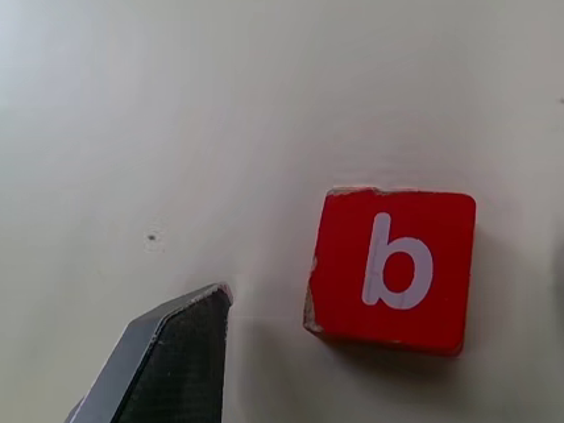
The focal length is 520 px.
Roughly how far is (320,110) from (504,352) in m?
0.072

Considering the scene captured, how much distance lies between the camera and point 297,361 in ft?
0.347

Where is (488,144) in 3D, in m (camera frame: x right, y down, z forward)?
(0.047, -0.015, 0.117)

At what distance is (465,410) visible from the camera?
0.093 m

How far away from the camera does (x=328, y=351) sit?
0.105 meters

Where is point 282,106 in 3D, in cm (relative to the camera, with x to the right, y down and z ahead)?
(0.0, -2.7, 13.6)

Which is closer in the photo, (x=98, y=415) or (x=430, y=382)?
(x=98, y=415)

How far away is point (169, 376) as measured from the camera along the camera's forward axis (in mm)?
76

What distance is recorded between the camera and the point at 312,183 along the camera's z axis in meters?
0.124

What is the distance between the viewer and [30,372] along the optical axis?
0.119m

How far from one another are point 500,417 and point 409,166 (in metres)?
0.057

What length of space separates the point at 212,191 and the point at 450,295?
0.210 feet

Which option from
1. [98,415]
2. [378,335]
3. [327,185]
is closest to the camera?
[98,415]

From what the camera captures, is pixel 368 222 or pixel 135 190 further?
pixel 135 190

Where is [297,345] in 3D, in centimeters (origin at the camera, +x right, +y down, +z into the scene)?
(0.3, 2.8, 10.7)

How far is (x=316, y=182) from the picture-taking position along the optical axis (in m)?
0.124

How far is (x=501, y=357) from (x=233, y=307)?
0.057m

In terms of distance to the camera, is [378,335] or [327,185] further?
[327,185]

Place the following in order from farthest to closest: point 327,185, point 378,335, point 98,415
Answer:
point 327,185
point 378,335
point 98,415

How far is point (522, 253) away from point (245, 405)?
6.5cm

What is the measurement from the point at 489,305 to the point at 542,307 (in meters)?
0.010

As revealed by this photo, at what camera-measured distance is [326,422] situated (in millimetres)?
99

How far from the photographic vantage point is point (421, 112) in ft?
0.409
